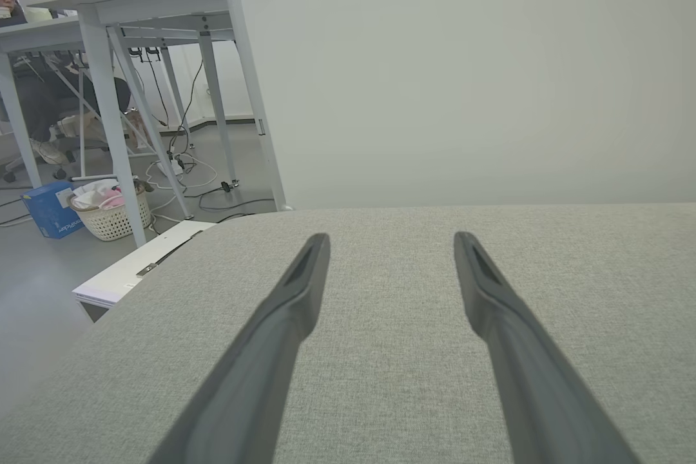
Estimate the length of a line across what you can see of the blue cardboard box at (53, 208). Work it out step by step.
Physical size ≈ 21.4 cm
Endpoints: (44, 186), (64, 235)
Size in the image = √((64 - 44)² + (235 - 186)²) = 53 px
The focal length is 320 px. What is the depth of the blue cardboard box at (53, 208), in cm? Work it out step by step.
Depth = focal length × physical size / size in the image = 320 × 21.4 / 53 = 129.2 cm
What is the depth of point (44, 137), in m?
1.75
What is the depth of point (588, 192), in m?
0.65
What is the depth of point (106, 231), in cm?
117.1
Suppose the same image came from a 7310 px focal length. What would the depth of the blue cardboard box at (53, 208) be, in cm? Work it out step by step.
Depth = focal length × physical size / size in the image = 7310 × 21.4 / 53 = 2951.6 cm
